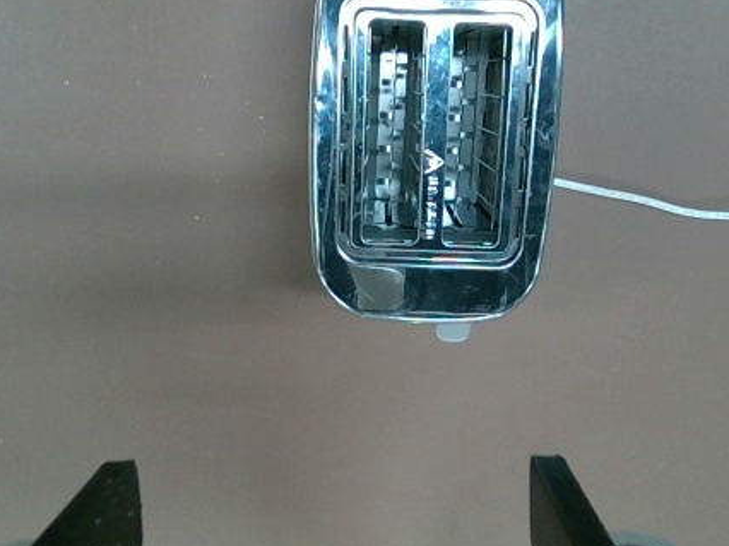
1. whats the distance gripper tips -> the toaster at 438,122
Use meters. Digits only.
0.282
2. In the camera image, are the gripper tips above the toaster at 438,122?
no
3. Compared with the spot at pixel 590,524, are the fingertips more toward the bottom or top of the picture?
top
